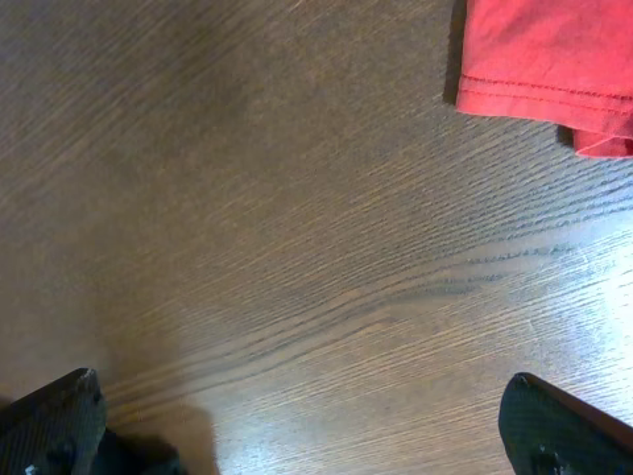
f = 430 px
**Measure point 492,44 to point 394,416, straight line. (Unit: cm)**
~21.5 centimetres

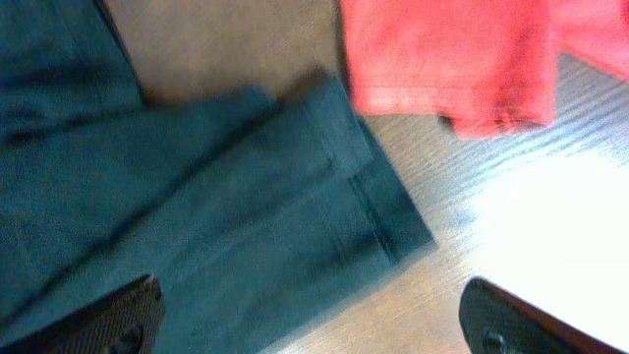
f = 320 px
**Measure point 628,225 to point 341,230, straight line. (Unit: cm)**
~15.3 centimetres

